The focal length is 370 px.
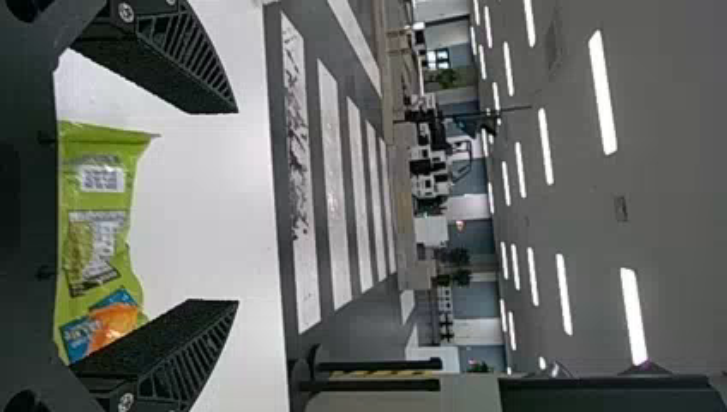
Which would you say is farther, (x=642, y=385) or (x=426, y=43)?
(x=426, y=43)

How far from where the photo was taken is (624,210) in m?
3.578

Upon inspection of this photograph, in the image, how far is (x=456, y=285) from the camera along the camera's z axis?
527.37 inches

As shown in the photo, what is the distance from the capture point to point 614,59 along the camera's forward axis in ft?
11.557

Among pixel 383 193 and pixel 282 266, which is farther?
pixel 383 193

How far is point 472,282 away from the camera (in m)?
13.257

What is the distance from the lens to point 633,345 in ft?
11.728

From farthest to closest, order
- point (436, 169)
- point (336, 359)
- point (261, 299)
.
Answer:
point (436, 169) > point (336, 359) > point (261, 299)

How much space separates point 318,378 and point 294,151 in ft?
5.302

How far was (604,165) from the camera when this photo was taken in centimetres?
397.6

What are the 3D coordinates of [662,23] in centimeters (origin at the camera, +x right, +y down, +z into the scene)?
(216.8, -134.0, 273.1)

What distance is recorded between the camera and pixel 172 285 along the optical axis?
1.337 feet

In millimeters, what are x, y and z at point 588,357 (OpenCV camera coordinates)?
(2959, 2069, 4977)

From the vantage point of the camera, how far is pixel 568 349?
5.921 metres

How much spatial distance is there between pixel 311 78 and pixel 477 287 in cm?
1167.7

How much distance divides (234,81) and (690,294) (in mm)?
3427

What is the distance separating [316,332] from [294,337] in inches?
15.09

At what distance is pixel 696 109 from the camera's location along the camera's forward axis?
2.449 meters

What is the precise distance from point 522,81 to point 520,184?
2.297m

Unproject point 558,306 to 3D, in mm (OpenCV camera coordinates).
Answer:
(3218, 1740, 6317)

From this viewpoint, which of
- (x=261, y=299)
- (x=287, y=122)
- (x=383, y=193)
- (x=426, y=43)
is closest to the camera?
(x=261, y=299)

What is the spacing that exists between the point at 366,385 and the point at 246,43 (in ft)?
6.703

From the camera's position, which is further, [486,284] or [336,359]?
[486,284]
